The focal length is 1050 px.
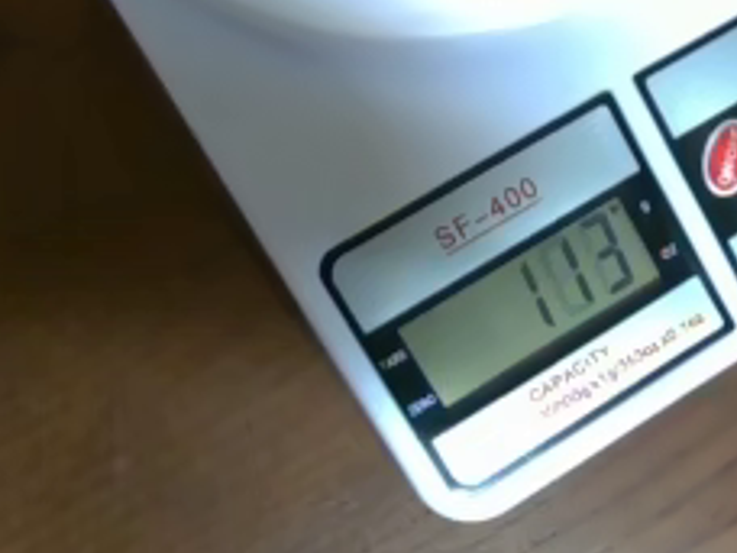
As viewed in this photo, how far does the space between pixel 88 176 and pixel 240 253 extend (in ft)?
0.110

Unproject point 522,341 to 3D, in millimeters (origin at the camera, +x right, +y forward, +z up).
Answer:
(31, 208, -13)

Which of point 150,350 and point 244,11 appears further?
point 150,350

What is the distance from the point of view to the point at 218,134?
20.5 centimetres

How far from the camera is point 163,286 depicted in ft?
0.744

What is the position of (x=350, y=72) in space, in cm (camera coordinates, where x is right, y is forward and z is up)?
(-0.2, 20.6, 3.8)

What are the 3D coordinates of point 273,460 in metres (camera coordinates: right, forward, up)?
(-0.019, 0.223, -0.039)

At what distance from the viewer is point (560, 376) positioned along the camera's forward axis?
20.8 cm

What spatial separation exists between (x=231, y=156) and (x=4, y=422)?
0.072 meters

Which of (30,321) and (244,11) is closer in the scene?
(244,11)

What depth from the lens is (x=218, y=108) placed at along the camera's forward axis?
8.10 inches

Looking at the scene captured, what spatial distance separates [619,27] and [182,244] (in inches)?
3.91

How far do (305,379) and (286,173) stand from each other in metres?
0.046

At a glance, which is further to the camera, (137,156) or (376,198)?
(137,156)

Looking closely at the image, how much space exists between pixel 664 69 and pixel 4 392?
14.7cm

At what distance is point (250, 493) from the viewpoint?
223 millimetres

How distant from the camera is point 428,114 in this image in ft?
0.677

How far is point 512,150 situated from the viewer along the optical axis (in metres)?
0.207

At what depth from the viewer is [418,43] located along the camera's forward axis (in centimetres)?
20.6

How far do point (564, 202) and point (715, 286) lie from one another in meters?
0.037

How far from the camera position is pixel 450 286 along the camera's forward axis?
0.206m
